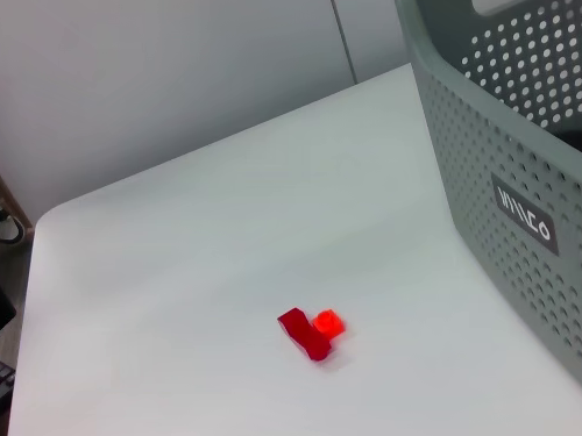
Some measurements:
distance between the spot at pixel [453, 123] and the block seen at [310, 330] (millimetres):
160
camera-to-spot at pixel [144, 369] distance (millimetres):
488
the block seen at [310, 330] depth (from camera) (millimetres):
445
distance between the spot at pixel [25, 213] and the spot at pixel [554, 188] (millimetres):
653
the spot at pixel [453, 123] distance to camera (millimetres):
373
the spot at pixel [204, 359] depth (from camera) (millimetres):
476
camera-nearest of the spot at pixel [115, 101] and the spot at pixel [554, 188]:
spot at pixel [554, 188]
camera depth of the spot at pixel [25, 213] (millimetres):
798
